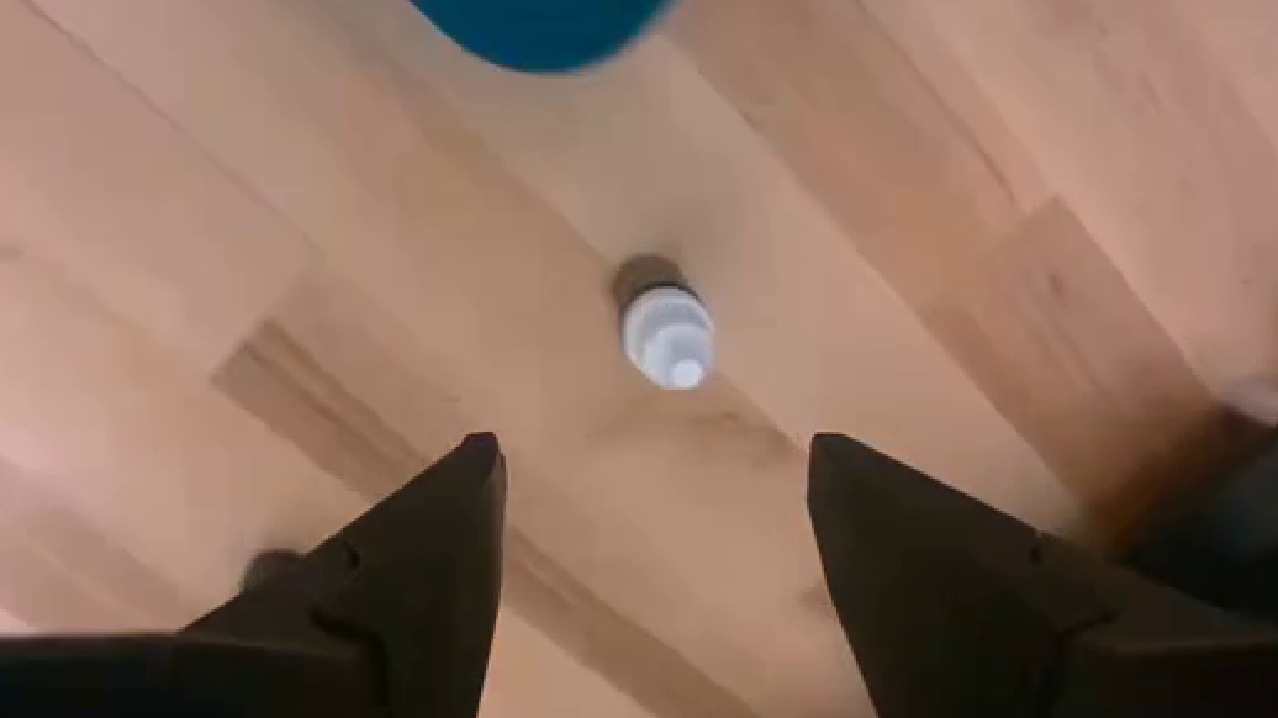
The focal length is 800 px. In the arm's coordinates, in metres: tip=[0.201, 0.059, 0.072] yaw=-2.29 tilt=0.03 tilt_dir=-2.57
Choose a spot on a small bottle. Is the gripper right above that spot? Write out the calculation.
Small bottle: at (664, 321)
Going straight down, the gripper lands at: (615, 275)
Offset right in the picture ≈ 0.008 m
Offset up in the picture ≈ -0.003 m
Picture right, in the arm's axes = (cos(yaw), sin(yaw)) = (cos(-2.29), sin(-2.29)) = (-0.659, -0.752)
Picture up, in the arm's axes = (-sin(yaw), cos(yaw)) = (0.752, -0.659)
Move = offset right × picture right + offset up × picture up = 0.008 × (-0.659, -0.752) + (-0.003) × (0.752, -0.659) = (-0.008, -0.004) m
Target = tip + move = (0.201, 0.059) + (-0.008, -0.004) = (0.193, 0.055) m
Distance to move = √((-0.008)² + (-0.004)²) = 0.009 m
Lined up (within 0.02 m)? 0.009 < 0.02, so yes
